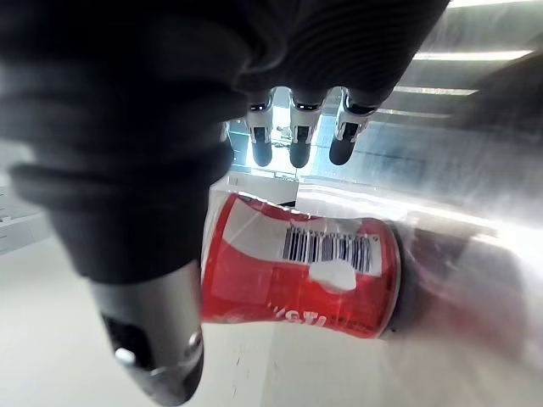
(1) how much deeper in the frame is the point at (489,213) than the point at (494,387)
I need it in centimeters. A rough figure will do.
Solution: 2 cm
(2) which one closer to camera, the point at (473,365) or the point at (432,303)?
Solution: the point at (473,365)
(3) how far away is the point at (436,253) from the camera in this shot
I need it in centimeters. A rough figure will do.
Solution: 14 cm
